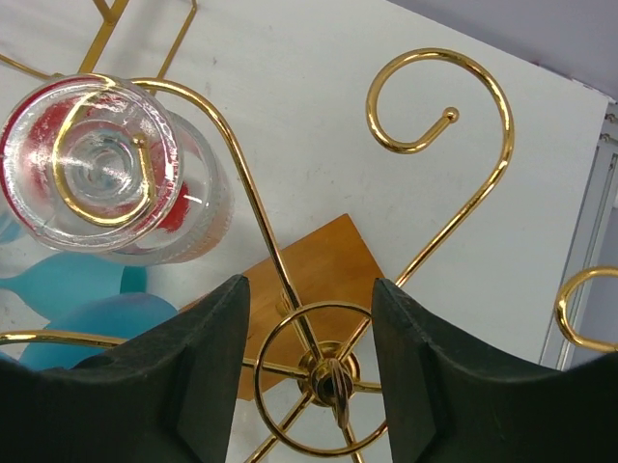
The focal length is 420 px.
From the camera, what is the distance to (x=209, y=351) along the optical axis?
94 millimetres

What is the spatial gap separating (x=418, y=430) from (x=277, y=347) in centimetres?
37.8

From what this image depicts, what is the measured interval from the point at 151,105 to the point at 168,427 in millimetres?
98

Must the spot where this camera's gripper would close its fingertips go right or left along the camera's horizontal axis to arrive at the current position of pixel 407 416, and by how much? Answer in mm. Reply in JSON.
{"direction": "right", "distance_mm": 22}

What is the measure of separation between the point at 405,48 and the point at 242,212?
0.926 ft

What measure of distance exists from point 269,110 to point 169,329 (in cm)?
42.4

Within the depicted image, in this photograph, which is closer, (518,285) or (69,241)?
(69,241)

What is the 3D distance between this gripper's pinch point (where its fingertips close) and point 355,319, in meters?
0.323

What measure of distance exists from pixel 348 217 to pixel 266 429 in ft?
0.818

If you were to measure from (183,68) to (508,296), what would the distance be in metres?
0.468

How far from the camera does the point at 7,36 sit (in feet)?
1.499

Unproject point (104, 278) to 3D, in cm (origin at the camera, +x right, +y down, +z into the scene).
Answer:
(-18.3, 4.2, 37.8)

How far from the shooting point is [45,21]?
1.519 ft

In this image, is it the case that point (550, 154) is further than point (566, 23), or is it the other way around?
point (550, 154)

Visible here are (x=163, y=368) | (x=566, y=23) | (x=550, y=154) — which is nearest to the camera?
(x=163, y=368)

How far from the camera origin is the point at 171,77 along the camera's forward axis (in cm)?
47.5

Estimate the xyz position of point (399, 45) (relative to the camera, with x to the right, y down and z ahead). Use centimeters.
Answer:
(11.1, -22.8, 51.0)

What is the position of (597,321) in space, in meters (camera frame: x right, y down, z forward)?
(0.374, 0.117, 0.531)

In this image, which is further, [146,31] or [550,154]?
[550,154]

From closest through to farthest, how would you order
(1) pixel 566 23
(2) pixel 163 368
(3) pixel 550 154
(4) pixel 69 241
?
(2) pixel 163 368
(4) pixel 69 241
(1) pixel 566 23
(3) pixel 550 154

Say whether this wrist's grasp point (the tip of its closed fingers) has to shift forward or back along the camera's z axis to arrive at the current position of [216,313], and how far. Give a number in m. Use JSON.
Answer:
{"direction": "back", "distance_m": 0.046}

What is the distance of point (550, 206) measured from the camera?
1.702 ft

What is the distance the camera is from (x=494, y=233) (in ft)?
1.663

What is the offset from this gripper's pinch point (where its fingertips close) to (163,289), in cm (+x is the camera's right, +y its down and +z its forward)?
(-15.7, 4.5, 30.7)

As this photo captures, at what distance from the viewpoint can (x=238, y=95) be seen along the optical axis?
1.583 ft

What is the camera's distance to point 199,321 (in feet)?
0.320

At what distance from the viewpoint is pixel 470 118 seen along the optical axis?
0.514 m
